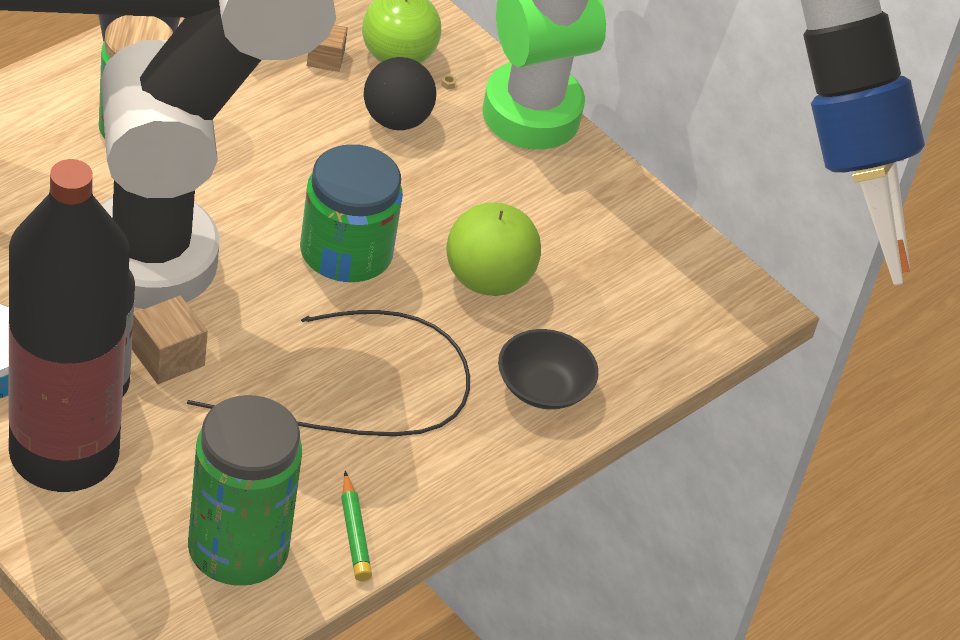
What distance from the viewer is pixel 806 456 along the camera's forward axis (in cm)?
244.2

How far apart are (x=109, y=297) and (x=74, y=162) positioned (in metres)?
0.108

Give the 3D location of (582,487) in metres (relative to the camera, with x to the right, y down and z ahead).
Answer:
(0.111, 0.181, 2.750)

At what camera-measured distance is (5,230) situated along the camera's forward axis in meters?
2.197

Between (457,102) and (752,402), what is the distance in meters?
0.406

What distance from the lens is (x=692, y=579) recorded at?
8.741 feet

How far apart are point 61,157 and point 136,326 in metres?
0.242

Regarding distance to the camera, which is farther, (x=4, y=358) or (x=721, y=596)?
(x=721, y=596)

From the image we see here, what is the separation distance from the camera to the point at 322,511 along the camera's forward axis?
6.691 ft

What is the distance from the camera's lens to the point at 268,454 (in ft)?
6.178

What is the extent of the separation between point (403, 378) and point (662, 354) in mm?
231

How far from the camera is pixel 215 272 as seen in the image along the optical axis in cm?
218.7

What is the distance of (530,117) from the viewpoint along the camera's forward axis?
233.2 cm

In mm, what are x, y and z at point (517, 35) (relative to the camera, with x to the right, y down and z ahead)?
(33, -254, 2275)

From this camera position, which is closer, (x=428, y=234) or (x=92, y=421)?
(x=92, y=421)

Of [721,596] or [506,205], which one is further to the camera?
[721,596]

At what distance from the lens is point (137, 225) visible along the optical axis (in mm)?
2116
